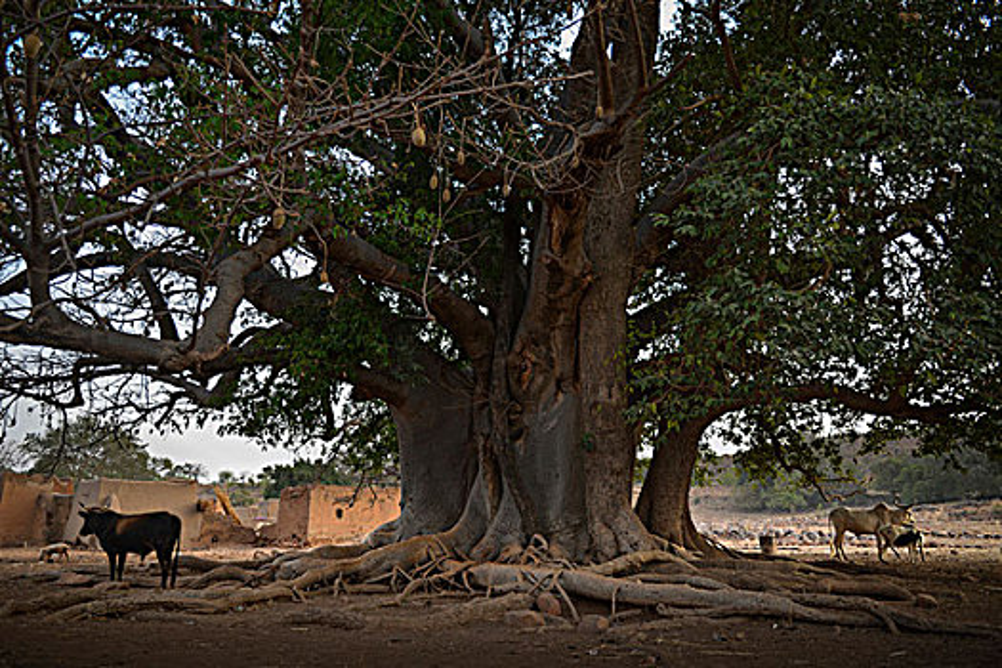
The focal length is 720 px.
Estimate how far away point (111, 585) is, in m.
7.67
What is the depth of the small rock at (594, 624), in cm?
594.1
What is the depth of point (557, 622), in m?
6.07
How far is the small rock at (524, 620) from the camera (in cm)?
598.8
